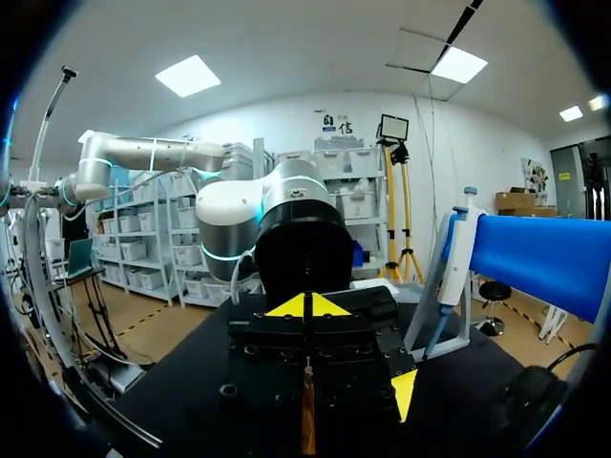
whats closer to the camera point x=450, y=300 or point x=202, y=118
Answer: Going with point x=450, y=300.
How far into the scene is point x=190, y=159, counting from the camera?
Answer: Maybe 0.51 m.
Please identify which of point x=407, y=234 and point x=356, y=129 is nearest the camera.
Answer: point x=407, y=234
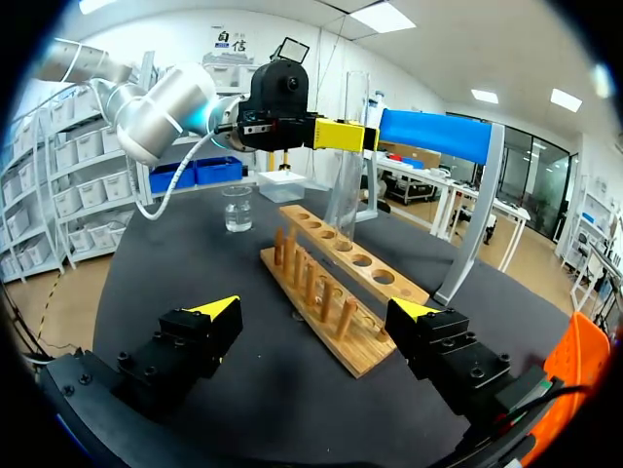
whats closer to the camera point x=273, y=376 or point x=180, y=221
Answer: Going with point x=273, y=376.
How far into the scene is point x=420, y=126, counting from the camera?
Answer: Maybe 0.28 m.
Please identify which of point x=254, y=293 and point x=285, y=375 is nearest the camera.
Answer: point x=285, y=375
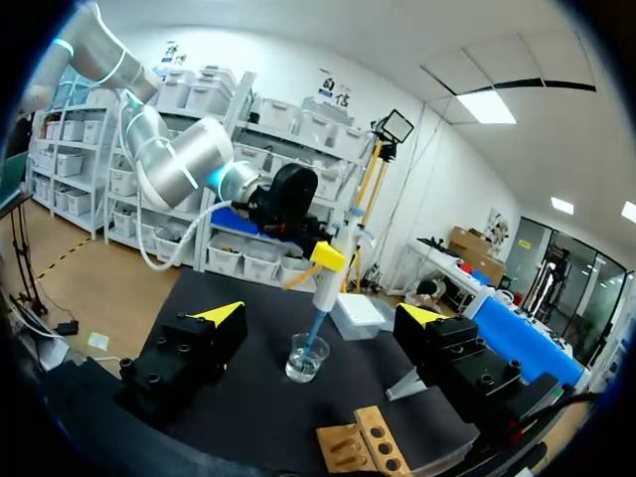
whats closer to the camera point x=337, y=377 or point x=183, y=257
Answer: Going with point x=337, y=377.
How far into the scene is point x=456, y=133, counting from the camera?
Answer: Maybe 2.49 m.
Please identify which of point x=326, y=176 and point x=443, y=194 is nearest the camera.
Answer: point x=326, y=176
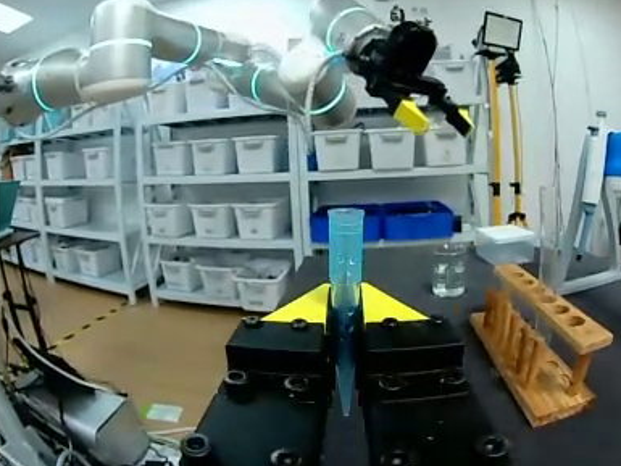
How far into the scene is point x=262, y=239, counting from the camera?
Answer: Maybe 2.14 m.
